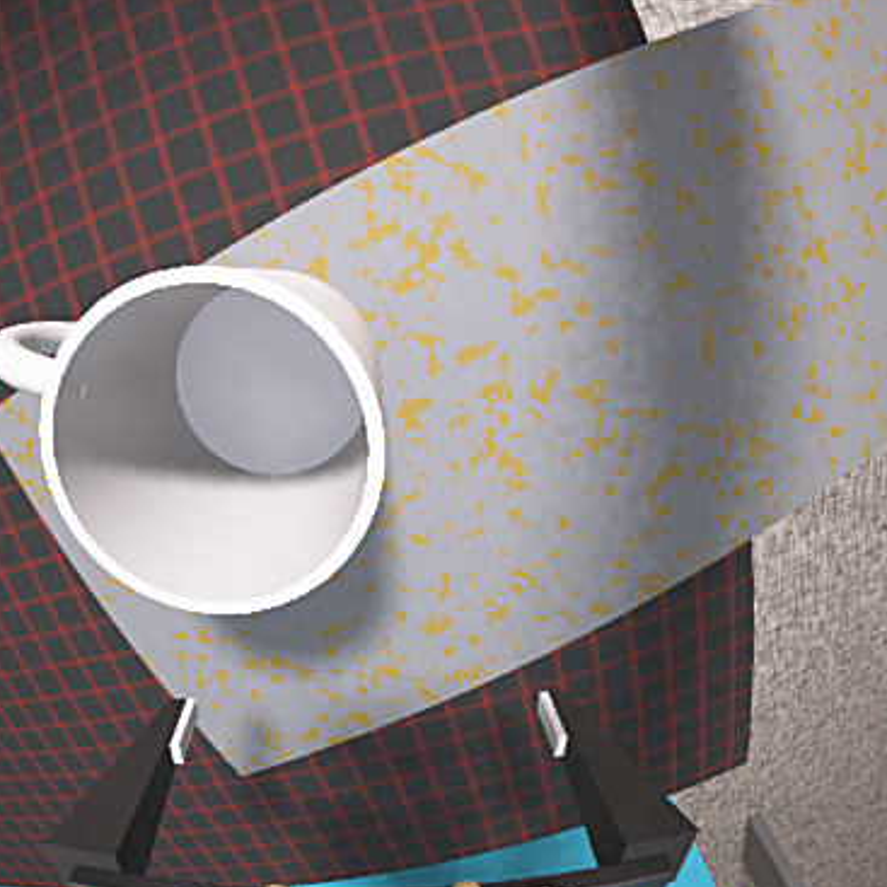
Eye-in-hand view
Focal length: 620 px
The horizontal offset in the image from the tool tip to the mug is 6cm to the left.
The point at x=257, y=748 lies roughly 13cm from the fingertips.
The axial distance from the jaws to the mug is 7cm.
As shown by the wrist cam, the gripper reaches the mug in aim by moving up.
